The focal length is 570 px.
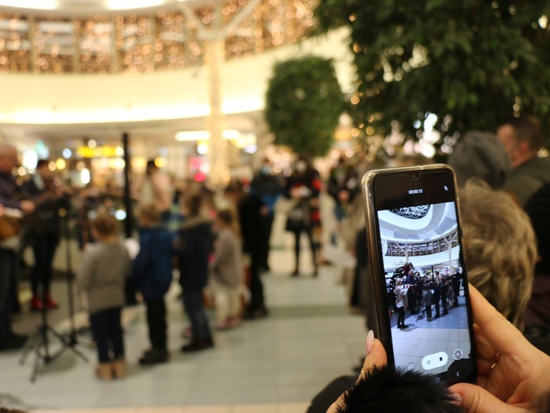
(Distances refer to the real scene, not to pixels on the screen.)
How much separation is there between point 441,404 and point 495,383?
1.17ft

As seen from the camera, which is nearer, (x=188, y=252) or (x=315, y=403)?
(x=315, y=403)

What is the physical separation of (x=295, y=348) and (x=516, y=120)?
10.1ft

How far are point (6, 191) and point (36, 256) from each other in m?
1.02

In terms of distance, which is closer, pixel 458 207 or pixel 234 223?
pixel 458 207

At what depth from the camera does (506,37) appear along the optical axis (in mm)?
2951

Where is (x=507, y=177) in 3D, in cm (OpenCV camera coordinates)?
(135, -17, 333)

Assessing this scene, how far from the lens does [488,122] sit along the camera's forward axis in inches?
133

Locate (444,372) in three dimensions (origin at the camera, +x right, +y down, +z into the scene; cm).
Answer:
(31, 30, 105)

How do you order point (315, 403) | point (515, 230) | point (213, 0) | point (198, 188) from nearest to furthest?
point (315, 403) → point (515, 230) → point (198, 188) → point (213, 0)

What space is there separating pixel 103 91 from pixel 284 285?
16.7m

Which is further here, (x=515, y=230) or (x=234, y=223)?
(x=234, y=223)

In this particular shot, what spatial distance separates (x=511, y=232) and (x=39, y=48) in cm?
2408

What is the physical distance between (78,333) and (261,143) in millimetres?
16236

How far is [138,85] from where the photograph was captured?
22253 mm

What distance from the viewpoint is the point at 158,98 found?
22.0m

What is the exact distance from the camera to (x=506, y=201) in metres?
1.74

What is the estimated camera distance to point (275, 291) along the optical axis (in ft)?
26.1

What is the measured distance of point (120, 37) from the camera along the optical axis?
23116 millimetres

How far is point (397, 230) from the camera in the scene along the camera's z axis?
3.46ft

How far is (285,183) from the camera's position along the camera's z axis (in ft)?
31.3

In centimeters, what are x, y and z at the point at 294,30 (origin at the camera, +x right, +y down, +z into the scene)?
(66, -584, 1901)

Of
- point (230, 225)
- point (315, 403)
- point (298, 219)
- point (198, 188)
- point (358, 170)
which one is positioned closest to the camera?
point (315, 403)
